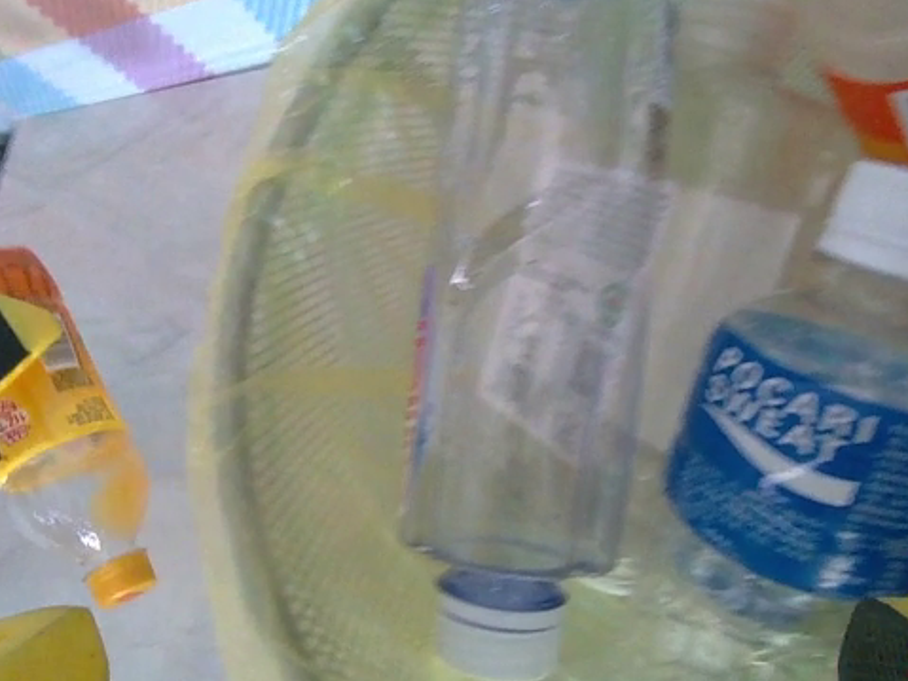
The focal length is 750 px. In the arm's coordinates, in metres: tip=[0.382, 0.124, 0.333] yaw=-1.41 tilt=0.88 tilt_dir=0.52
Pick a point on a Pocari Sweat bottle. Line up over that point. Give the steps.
Pocari Sweat bottle: pixel (850, 461)
Where the gripper would land: (724, 629)
Offset right in the image ≈ 0.052 m
Offset up in the image ≈ 0.033 m
Image right, in the arm's axes = (cos(yaw), sin(yaw)) = (cos(-1.41), sin(-1.41)) = (0.160, -0.987)
Image up, in the arm's axes = (-sin(yaw), cos(yaw)) = (0.987, 0.160)
Move = offset right · image right + offset up · image up = 0.052 · (0.160, -0.987) + 0.033 · (0.987, 0.160) = (0.041, -0.046) m
New position = tip + move = (0.382, 0.124) + (0.041, -0.046) = (0.423, 0.078) m
Distance to move = √(0.041² + (-0.046)²) = 0.062 m
Lined up already (within 0.02 m)? 0.062 ≥ 0.02, so no
